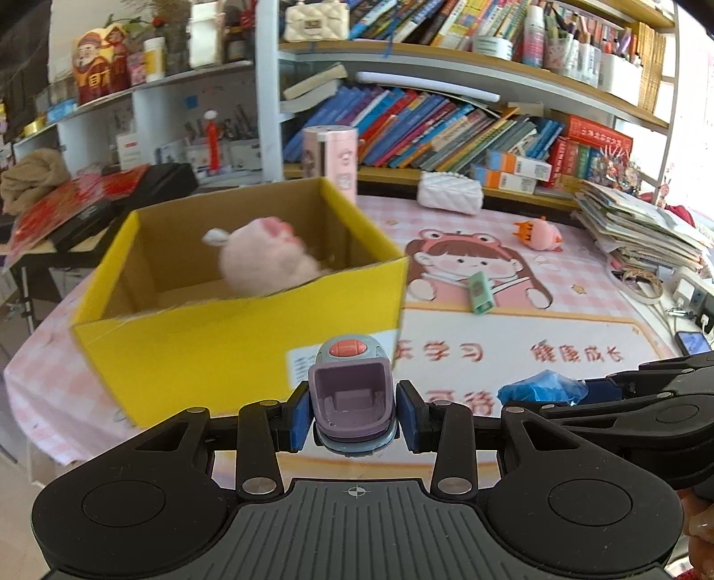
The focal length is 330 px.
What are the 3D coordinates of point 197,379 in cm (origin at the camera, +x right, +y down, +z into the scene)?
(-11.8, 5.2, 21.9)

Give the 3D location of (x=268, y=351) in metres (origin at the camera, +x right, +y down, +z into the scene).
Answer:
(-0.064, 0.030, 0.229)

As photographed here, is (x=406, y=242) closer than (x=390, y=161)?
Yes

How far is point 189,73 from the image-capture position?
0.571 metres

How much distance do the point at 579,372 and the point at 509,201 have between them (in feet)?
1.588

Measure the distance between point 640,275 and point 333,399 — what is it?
61.7cm

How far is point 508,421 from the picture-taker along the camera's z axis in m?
0.085

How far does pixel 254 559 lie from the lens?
1.58 inches

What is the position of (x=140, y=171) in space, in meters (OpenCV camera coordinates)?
(-0.550, -0.343, 0.656)

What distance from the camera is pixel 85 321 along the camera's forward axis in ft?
0.571

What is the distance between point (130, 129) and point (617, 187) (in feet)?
4.341

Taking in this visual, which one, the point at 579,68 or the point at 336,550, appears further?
the point at 579,68

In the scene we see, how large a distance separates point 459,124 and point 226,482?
755mm

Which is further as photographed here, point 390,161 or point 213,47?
point 390,161

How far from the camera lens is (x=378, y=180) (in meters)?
0.675

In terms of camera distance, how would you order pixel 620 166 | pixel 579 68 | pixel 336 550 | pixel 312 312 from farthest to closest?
pixel 620 166, pixel 579 68, pixel 312 312, pixel 336 550

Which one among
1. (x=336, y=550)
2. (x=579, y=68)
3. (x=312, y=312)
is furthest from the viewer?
(x=579, y=68)

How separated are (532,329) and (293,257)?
278 mm

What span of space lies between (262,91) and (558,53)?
616mm

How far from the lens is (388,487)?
60 mm

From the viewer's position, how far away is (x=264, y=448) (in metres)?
0.074

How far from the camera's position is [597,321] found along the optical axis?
36.7cm

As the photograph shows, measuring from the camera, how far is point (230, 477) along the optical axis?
0.213 meters
